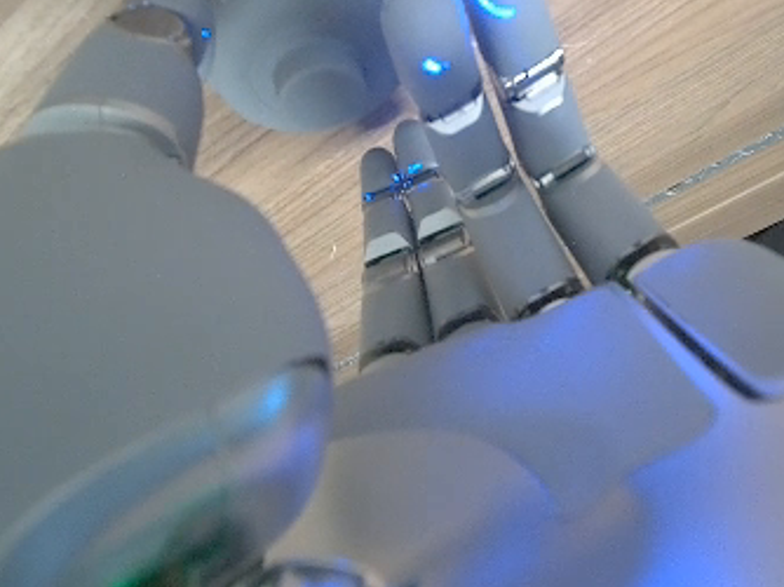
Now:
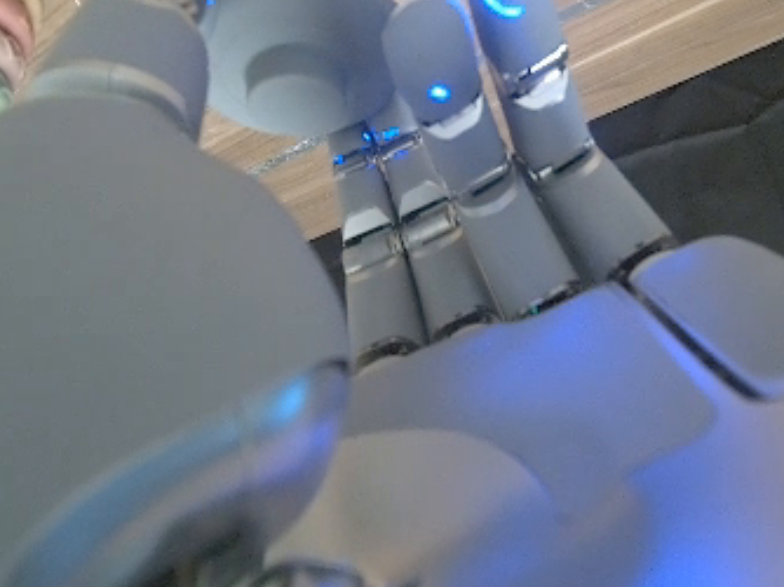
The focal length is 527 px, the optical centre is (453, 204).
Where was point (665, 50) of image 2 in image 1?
[750, 209]
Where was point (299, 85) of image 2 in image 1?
moved
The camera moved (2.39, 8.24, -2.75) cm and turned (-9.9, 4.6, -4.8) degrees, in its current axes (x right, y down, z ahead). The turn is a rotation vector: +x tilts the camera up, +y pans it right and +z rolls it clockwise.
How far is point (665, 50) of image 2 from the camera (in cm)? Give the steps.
In image 1: (750, 209)
Lens distortion: small, but non-square pixels can throw off triangulation
Depth by eye ≈ 53.2 cm
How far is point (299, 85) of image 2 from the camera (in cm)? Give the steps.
In image 1: it moved, so can't triangulate
Depth by eye ≈ 13.2 cm
